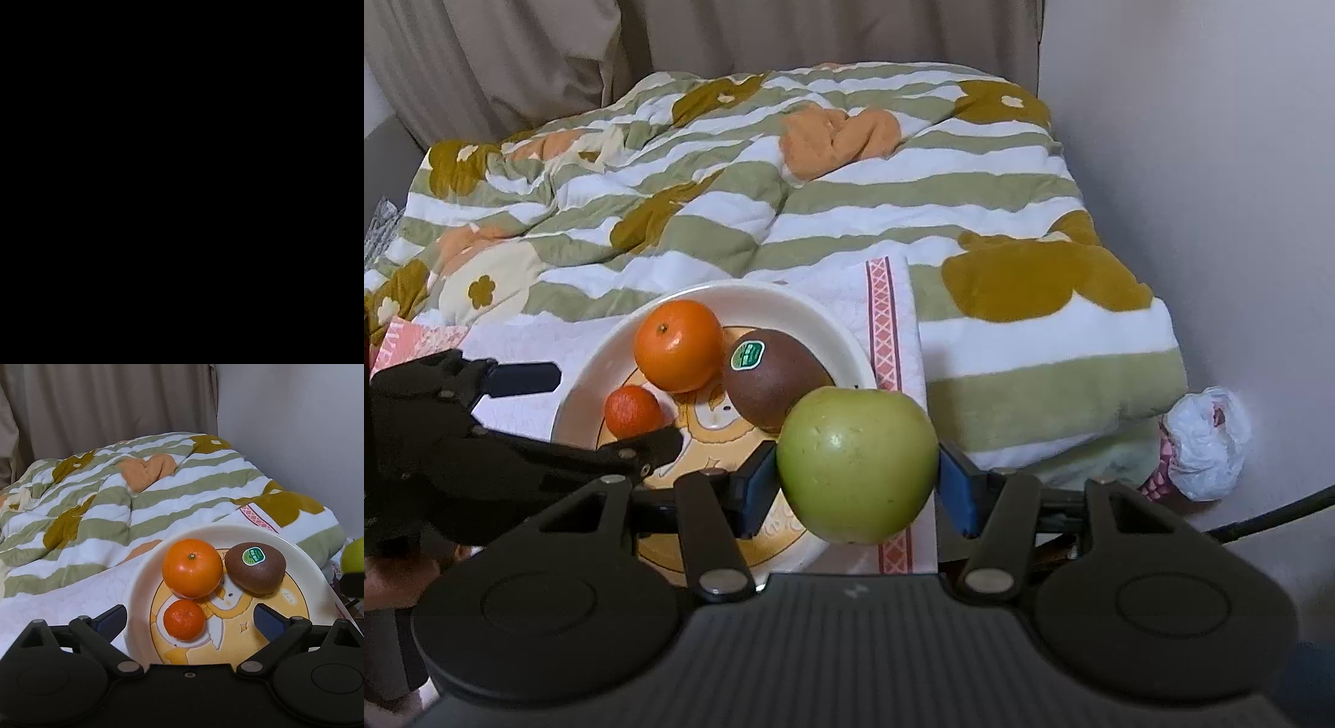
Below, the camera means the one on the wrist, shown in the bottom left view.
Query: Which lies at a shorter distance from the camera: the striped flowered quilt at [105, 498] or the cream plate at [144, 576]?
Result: cream plate
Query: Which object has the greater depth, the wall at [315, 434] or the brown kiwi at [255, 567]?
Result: wall
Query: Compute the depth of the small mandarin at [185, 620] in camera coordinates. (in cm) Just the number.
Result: 16.3
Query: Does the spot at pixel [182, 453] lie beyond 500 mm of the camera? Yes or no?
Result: Yes.
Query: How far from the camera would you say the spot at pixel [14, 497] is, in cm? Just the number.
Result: 69.7
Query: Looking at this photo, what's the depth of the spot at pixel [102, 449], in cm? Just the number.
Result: 90.5
